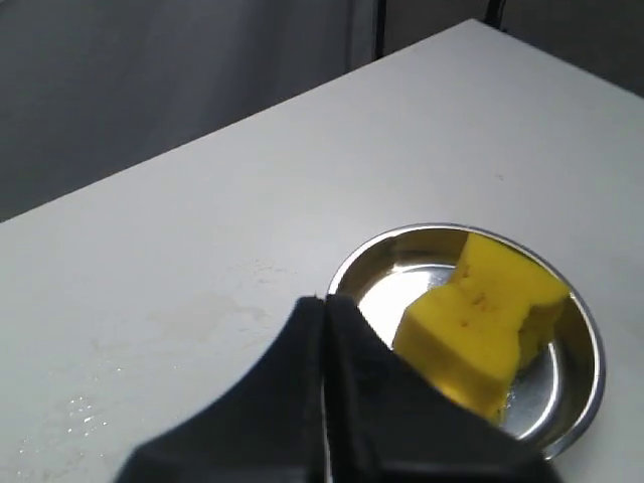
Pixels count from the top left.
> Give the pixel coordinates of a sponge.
483,307
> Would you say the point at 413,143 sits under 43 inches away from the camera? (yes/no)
Yes.
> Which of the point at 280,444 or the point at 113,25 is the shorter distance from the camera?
The point at 280,444.
